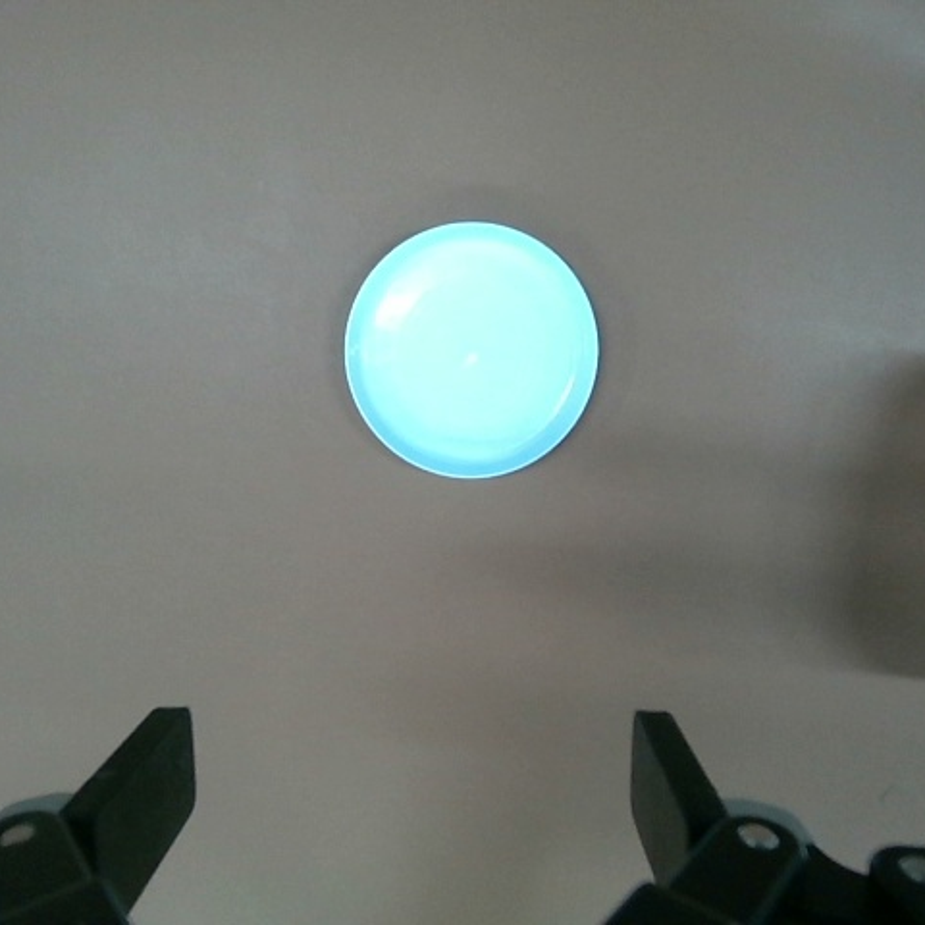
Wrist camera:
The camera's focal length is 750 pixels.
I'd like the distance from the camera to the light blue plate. approx. 0.557m
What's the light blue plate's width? approx. 0.186m
